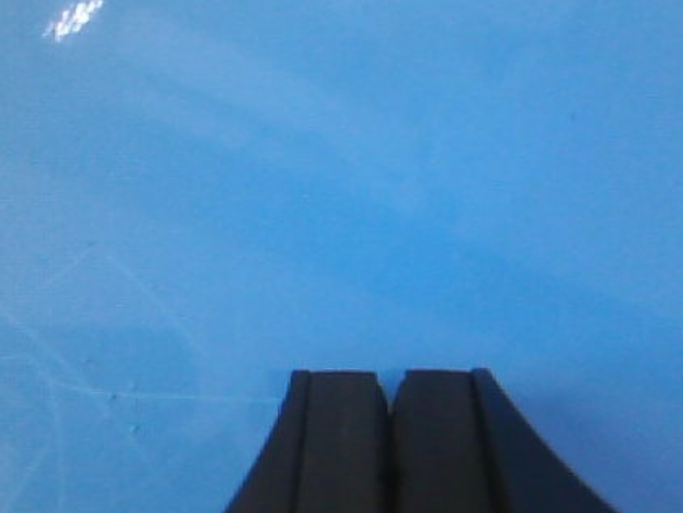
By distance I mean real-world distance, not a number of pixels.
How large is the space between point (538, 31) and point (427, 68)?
2.0 cm

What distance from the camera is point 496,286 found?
136 mm

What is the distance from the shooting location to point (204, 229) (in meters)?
0.138

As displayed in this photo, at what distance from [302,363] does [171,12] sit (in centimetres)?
6.4

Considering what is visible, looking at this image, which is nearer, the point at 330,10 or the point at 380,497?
the point at 380,497

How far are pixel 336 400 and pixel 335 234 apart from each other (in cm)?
4.0

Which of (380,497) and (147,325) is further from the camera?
(147,325)

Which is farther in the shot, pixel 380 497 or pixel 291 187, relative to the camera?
pixel 291 187

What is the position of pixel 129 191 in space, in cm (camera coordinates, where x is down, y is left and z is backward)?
(-1.1, 3.6, -13.8)

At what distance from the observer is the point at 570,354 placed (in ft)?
0.444

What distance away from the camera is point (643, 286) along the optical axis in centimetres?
13.5

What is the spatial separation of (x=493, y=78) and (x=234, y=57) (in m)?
0.044

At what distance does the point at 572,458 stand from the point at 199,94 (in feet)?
0.292

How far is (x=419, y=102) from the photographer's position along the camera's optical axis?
0.135 metres

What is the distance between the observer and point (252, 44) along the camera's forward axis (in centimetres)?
13.6

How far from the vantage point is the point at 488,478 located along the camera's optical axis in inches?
3.43

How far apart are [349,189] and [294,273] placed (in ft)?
0.056

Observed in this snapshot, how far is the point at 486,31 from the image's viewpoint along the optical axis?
134 mm

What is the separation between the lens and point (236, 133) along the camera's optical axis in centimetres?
13.7

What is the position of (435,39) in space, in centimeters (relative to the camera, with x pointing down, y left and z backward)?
(-3.7, -1.6, -13.5)

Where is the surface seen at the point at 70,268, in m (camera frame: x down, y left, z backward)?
(0.002, 0.046, -0.138)
